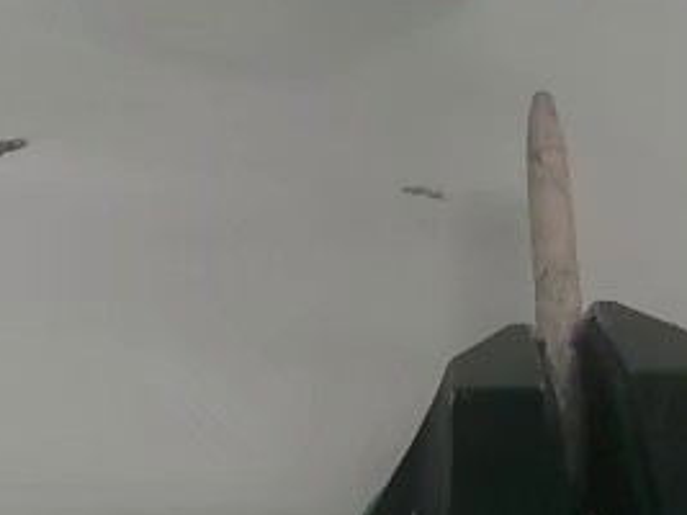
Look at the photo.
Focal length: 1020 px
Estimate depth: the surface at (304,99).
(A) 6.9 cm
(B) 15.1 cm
B
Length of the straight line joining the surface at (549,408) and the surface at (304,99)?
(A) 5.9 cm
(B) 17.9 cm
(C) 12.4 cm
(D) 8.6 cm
D
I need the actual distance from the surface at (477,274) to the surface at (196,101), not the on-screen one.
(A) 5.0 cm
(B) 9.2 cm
A
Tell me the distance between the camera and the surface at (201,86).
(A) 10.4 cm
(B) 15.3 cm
B
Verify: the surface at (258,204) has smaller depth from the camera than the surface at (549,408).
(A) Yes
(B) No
B
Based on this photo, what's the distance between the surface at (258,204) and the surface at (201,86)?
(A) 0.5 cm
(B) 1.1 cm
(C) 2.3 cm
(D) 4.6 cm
C
